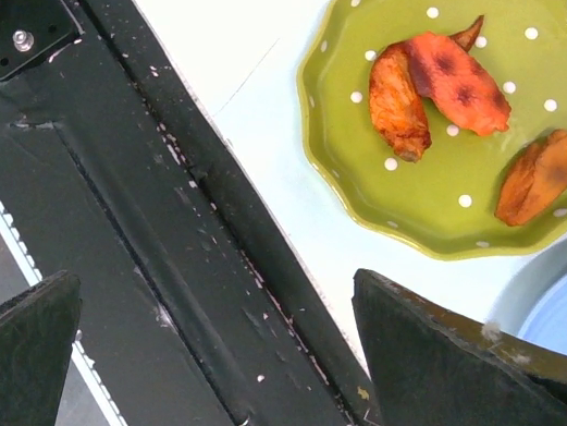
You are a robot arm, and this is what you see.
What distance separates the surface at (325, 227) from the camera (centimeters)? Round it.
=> 31 centimeters
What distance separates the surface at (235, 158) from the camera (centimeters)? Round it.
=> 31 centimeters
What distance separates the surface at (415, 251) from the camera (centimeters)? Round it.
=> 30 centimeters
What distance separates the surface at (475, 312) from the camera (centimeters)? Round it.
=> 30 centimeters
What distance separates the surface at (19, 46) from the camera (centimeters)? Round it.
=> 30 centimeters
